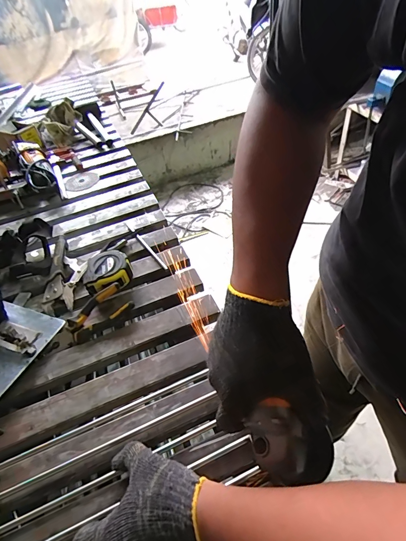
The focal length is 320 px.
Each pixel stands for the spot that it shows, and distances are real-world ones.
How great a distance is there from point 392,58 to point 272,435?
0.343 metres

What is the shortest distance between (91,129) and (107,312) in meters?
0.865

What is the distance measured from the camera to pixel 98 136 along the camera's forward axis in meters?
1.157

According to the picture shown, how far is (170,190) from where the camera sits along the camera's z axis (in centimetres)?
239.6

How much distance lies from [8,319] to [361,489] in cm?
59.1

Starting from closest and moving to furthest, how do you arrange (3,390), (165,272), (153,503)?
(153,503) < (3,390) < (165,272)

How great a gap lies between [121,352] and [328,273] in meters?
0.352

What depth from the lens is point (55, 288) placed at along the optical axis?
2.079 feet

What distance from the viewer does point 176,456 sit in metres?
0.419

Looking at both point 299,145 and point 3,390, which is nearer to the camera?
point 299,145

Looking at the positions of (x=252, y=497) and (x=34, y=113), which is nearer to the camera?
(x=252, y=497)

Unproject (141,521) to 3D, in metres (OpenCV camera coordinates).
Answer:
(-0.061, 0.250, 0.323)

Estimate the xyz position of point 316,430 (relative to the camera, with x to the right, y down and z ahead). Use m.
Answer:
(0.118, 0.167, 0.338)

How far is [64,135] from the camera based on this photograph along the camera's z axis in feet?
3.654

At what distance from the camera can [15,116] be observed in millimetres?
1360

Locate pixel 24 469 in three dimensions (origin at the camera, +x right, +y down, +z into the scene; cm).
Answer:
(-23.6, 26.4, 43.0)

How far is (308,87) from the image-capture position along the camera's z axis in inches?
11.58

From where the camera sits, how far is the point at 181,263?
26.58 inches

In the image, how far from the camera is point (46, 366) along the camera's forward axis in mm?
529

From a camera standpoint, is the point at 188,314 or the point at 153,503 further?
the point at 188,314

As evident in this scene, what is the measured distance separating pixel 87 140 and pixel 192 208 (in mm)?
1164

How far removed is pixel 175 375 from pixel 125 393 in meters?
0.079

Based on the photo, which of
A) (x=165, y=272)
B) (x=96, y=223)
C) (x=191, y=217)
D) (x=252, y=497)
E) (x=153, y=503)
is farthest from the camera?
(x=191, y=217)
